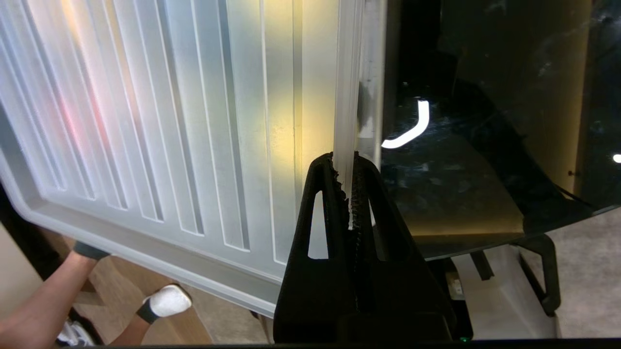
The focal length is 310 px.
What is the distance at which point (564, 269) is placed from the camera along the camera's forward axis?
67.3 centimetres

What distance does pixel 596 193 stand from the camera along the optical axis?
21.5 cm

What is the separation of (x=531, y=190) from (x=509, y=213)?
0.077ft

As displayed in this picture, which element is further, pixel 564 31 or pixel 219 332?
pixel 219 332

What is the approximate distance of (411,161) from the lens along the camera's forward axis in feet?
0.790

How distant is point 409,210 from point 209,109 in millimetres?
177

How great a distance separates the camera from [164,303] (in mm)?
1086

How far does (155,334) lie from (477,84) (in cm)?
150.6

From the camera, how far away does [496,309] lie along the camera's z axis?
48.2cm

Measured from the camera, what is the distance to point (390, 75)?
0.695 ft

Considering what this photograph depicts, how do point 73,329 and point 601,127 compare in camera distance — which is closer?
point 601,127

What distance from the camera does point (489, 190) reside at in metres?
0.235

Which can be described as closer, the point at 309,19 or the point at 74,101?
the point at 309,19

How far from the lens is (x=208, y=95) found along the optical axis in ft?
0.559

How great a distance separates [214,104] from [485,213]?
0.215m

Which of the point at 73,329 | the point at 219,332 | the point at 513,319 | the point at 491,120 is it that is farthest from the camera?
the point at 73,329

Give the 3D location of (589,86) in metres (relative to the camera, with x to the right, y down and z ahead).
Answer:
(0.169, -0.053, 0.187)

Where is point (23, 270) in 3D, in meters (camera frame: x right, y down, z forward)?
(-1.043, 0.349, 1.122)

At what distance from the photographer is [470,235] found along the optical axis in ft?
0.843

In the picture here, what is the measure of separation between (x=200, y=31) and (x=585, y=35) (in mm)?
215

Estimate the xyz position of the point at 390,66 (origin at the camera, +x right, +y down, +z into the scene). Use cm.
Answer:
(5.3, -7.2, 20.9)

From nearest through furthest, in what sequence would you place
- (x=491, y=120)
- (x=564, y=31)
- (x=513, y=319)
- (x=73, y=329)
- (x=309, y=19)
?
(x=309, y=19) → (x=564, y=31) → (x=491, y=120) → (x=513, y=319) → (x=73, y=329)

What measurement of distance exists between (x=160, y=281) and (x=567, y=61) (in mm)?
1263
